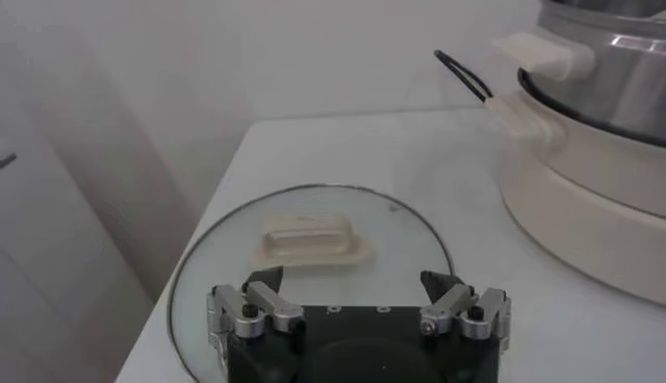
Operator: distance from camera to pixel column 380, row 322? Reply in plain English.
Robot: The distance from the camera to pixel column 380, row 322 is 15.0 centimetres.
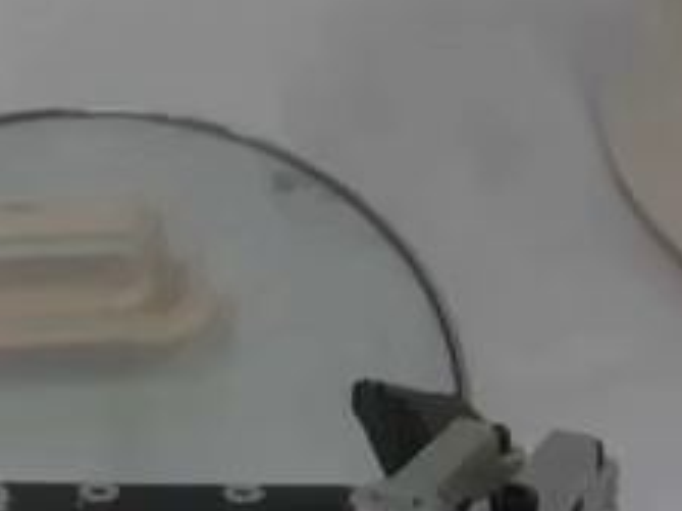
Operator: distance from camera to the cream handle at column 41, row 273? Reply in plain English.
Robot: The distance from the camera to the cream handle at column 41, row 273 is 31.6 centimetres.
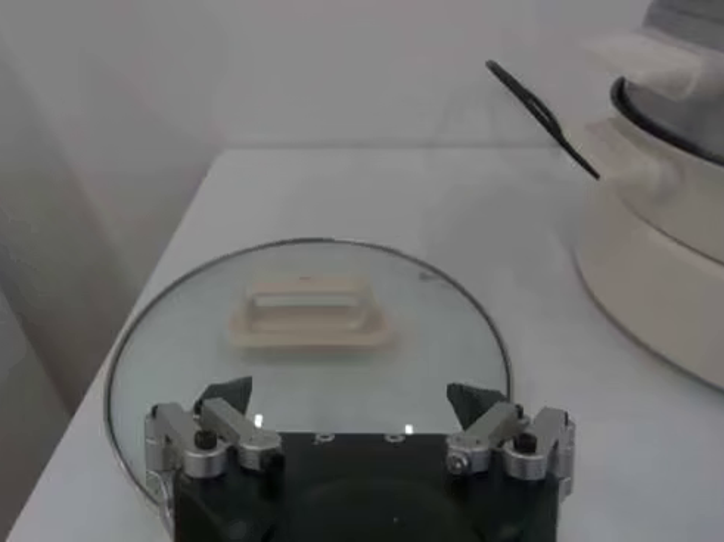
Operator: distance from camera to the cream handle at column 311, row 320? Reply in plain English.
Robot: The distance from the camera to the cream handle at column 311, row 320 is 32.8 centimetres.
